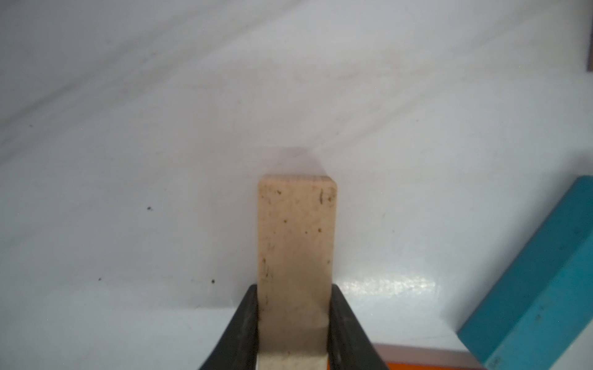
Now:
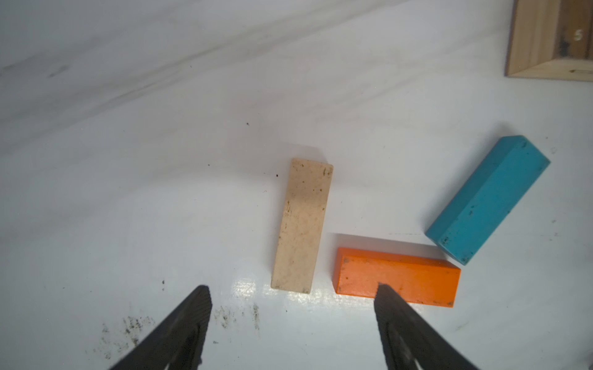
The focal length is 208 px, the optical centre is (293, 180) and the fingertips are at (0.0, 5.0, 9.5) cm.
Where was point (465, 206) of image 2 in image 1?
[528, 307]
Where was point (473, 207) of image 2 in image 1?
[543, 309]
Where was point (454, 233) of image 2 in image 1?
[510, 350]
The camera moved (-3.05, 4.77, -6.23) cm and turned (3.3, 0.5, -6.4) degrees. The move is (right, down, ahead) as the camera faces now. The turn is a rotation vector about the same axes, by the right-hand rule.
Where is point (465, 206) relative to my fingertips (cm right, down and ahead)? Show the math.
In image 1: (528, 307)
Lens distortion: small
With the camera's turn undone = (528, 307) rotated by (-3.3, -0.5, 6.4) degrees = (517, 349)
Shift in y = 349 − 206 = 143 px
Pixels from centre = 349 − 180 = 169 px
Depth = (focal length × move down − pixels from centre × move ahead) ÷ shift = (208 × 4.77 − 169 × (-6.23)) ÷ 143 = (992.16 − (-1052.87)) ÷ 143 = 2045.03 ÷ 143 = 14.3 cm
Right of the camera = (x − centre x) × depth ÷ focal length = (465 − 293) × 14.3 ÷ 208 = 11.8 cm
Down from the camera = (y − centre y) × depth ÷ focal length = (206 − 180) × 14.3 ÷ 208 = 1.8 cm
From the fingertips = (right, down, depth) − fingertips = (11.8, 1.8, 14.3) − (0.0, 5.0, 9.5) = (11.8, -3.2, 4.8) cm
Between the fingers? no
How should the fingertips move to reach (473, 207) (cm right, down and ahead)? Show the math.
In image 1: (543, 309)
Lens distortion: small
With the camera's turn undone = (543, 309) rotated by (-3.3, -0.5, 6.4) degrees = (532, 353)
Shift in y = 353 − 207 = 146 px
Pixels from centre = 353 − 180 = 173 px
Depth = (focal length × move down − pixels from centre × move ahead) ÷ shift = (208 × 4.77 − 173 × (-6.23)) ÷ 146 = (992.16 − (-1077.79)) ÷ 146 = 2069.95 ÷ 146 = 14.2 cm
Right of the camera = (x − centre x) × depth ÷ focal length = (473 − 293) × 14.2 ÷ 208 = 12.3 cm
Down from the camera = (y − centre y) × depth ÷ focal length = (207 − 180) × 14.2 ÷ 208 = 1.8 cm
From the fingertips = (right, down, depth) − fingertips = (12.3, 1.8, 14.2) − (0.0, 5.0, 9.5) = (12.3, -3.2, 4.7) cm
Between the fingers? no
